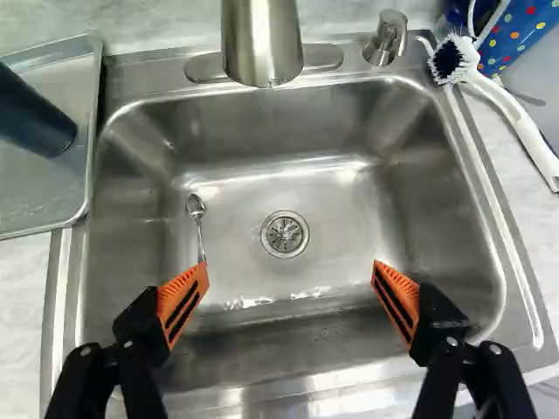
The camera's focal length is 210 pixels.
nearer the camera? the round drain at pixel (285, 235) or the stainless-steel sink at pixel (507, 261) stainless-steel sink
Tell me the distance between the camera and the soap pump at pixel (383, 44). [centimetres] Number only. 33.2
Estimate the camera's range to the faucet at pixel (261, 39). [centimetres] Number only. 11.8
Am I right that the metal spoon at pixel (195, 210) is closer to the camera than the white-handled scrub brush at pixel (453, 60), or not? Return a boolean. false
